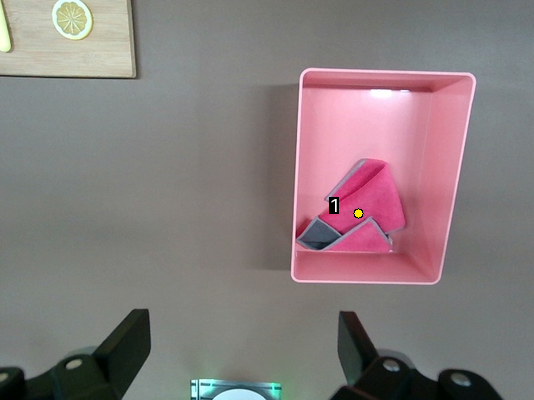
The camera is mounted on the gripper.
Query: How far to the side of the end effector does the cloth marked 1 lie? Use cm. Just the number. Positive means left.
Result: -17.3
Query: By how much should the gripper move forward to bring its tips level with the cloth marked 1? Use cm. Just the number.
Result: 41.0
